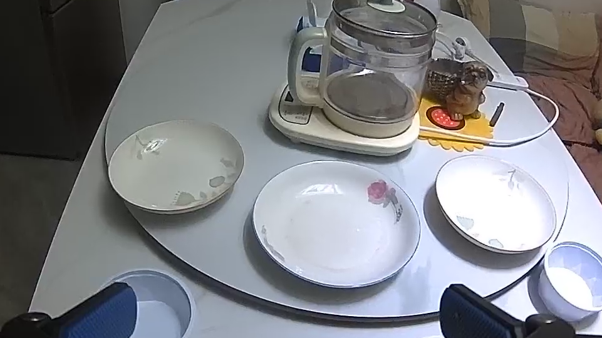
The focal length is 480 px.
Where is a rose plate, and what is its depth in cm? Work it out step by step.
Pixel: (336, 223)
Edge pixels: (253, 205), (418, 243)
Span in pixels = sqrt((418 - 253)^2 + (243 - 205)^2) = 169 px
Real span ≈ 20.1 cm
Depth = focal length * real span / span in pixels = 480 * 20.1 / 169 = 57.1 cm
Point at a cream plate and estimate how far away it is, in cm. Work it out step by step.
Pixel: (176, 165)
Edge pixels: (109, 179), (243, 155)
Span in pixels = sqrt((243 - 109)^2 + (179 - 155)^2) = 136 px
Real span ≈ 19.4 cm
Depth = focal length * real span / span in pixels = 480 * 19.4 / 136 = 68.5 cm
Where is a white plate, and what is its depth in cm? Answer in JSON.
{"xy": [495, 203], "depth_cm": 65.9}
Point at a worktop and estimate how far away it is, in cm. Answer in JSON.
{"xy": [228, 49], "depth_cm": 97.1}
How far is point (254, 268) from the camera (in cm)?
55.5
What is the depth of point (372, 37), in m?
0.583
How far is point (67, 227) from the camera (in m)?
0.603
